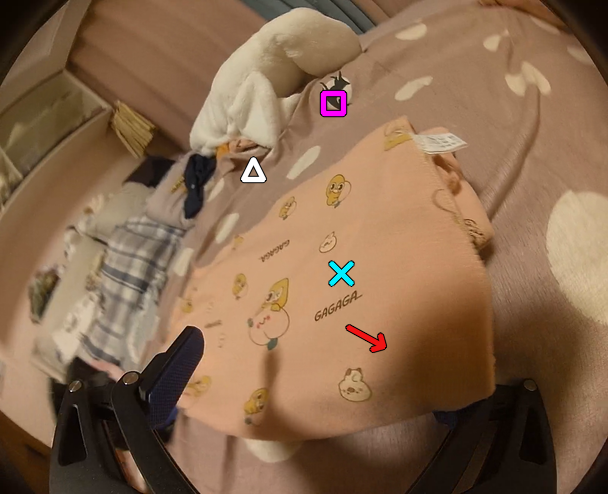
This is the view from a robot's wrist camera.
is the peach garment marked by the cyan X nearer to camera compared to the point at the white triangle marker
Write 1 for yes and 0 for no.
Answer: 1
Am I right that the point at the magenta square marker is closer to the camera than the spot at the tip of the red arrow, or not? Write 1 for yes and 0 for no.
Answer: 0
